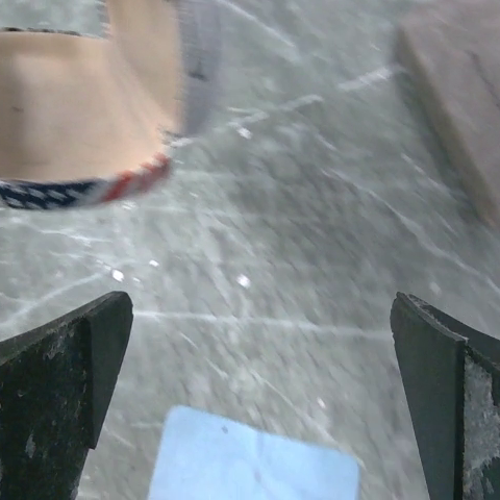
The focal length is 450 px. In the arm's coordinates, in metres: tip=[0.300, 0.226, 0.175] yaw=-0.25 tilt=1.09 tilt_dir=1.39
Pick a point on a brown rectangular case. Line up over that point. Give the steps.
Brown rectangular case: pixel (495, 125)
Going straight down, the gripper lands at: (301, 326)
Error right in the image ~ 0.128 m
Error up in the image ~ 0.122 m
Image right, in the arm's axes = (cos(yaw), sin(yaw)) = (cos(-0.25), sin(-0.25)) = (0.969, -0.247)
Image up, in the arm's axes = (-sin(yaw), cos(yaw)) = (0.247, 0.969)
Move = error right * image right + error up * image up = 0.128 * (0.969, -0.247) + 0.122 * (0.247, 0.969) = (0.154, 0.087) m
Goal = tip + move = (0.300, 0.226) + (0.154, 0.087) = (0.454, 0.313) m
Length of the move = sqrt(0.154**2 + 0.087**2) = 0.177 m
Lined up already (within 0.02 m)? 0.177 >= 0.02, so no
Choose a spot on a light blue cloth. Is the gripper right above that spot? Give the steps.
Light blue cloth: pixel (250, 464)
Going straight down, the gripper lands at: (301, 326)
Error right in the image ~ -0.035 m
Error up in the image ~ -0.090 m
Image right, in the arm's axes = (cos(yaw), sin(yaw)) = (cos(-0.25), sin(-0.25)) = (0.969, -0.247)
Image up, in the arm's axes = (-sin(yaw), cos(yaw)) = (0.247, 0.969)
Move = error right * image right + error up * image up = -0.035 * (0.969, -0.247) + (-0.090) * (0.247, 0.969) = (-0.056, -0.079) m
Goal = tip + move = (0.300, 0.226) + (-0.056, -0.079) = (0.244, 0.147) m
Length of the move = sqrt((-0.056)**2 + (-0.079)**2) = 0.097 m
Lined up (within 0.02 m)? 0.097 >= 0.02, so no
